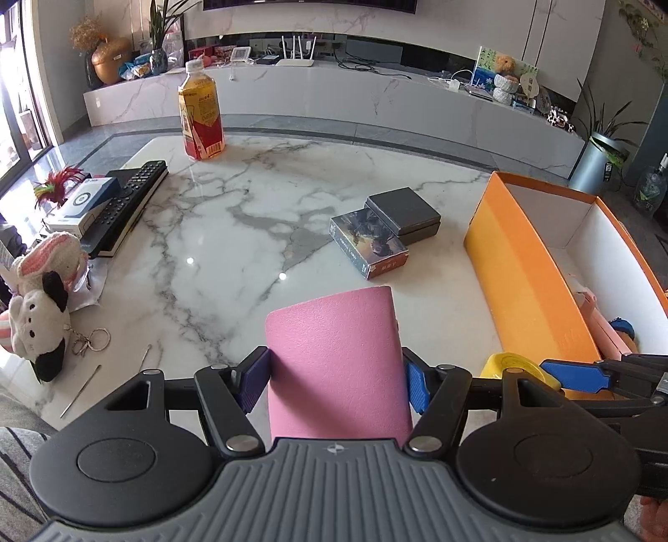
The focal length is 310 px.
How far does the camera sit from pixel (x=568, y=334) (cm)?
19.3 centimetres
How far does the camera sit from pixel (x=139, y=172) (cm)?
40.9 centimetres
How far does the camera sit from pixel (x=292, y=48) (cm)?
138.5 centimetres
